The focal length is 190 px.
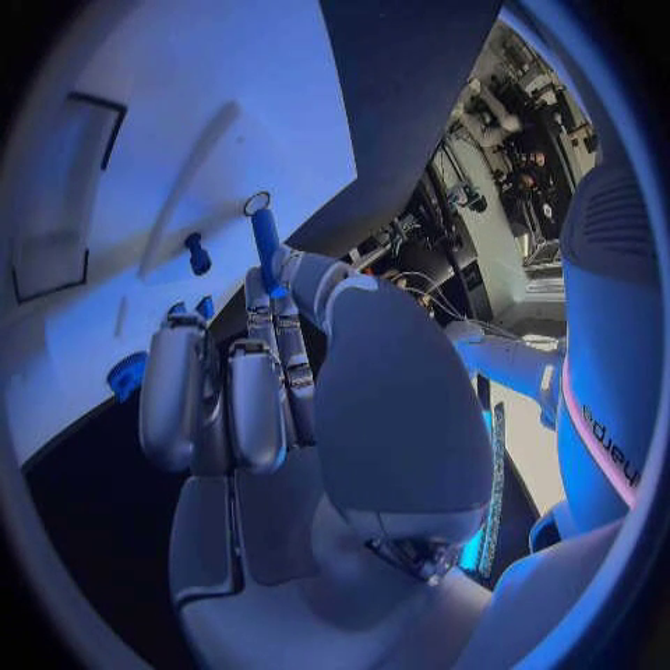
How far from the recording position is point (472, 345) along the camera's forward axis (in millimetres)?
387

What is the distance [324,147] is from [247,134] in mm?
68

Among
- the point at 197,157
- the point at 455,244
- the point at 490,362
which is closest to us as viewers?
the point at 197,157

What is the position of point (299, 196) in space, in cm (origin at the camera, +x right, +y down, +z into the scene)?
(-2.9, -10.3, 15.7)

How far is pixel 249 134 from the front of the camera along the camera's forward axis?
72mm

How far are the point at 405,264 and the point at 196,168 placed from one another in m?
1.507

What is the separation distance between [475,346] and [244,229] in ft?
1.640

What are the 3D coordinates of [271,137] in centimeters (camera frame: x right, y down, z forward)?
(-3.4, -9.1, 8.3)

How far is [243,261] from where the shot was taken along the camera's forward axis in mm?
190

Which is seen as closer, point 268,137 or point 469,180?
point 268,137

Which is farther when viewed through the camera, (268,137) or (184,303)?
(184,303)

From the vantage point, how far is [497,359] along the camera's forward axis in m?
0.337

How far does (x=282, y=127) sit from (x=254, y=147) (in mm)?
19

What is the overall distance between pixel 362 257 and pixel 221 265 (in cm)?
146.2

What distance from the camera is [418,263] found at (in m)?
1.326

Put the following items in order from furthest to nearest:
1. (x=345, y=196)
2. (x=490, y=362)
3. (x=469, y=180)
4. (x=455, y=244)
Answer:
(x=469, y=180), (x=455, y=244), (x=490, y=362), (x=345, y=196)

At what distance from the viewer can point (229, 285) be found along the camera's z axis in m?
0.216

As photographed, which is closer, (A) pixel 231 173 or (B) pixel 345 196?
(A) pixel 231 173

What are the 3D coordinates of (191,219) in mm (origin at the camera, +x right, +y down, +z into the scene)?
(-83, -55, 87)

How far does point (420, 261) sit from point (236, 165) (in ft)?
4.877

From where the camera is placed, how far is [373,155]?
168mm

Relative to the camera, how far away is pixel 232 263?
0.172 m

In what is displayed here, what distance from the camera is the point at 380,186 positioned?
0.847ft
